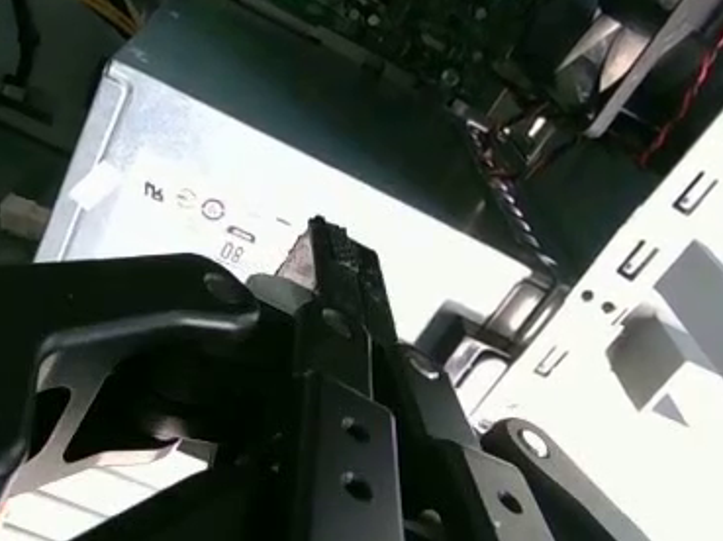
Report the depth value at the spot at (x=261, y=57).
Roughly 279 mm.
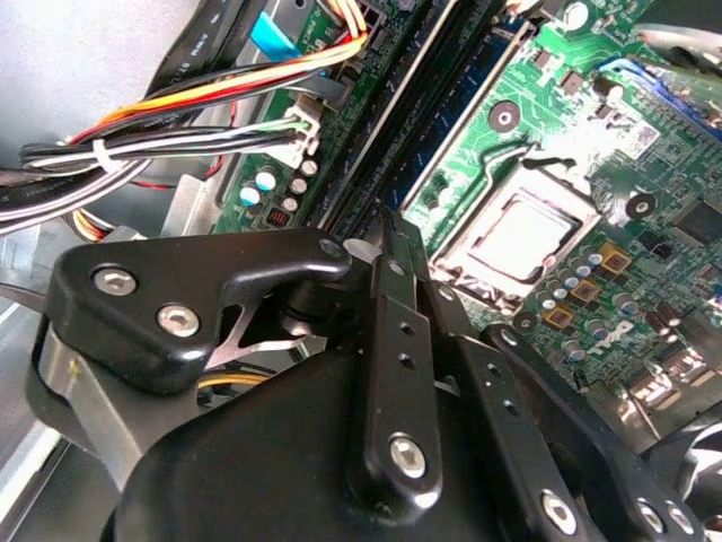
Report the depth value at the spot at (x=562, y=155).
Roughly 176 mm.
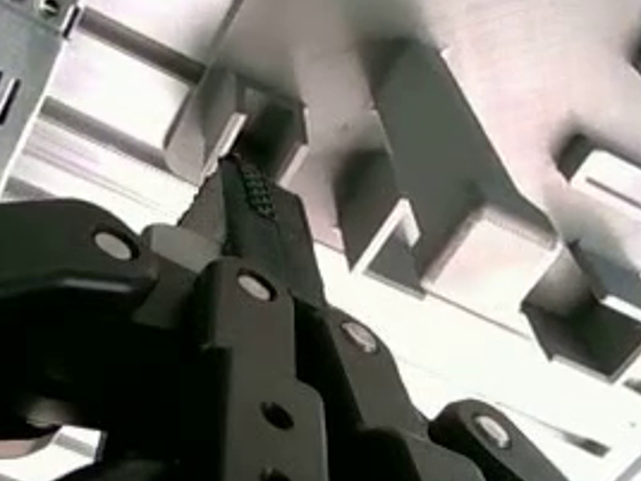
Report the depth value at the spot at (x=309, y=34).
Roughly 362 mm.
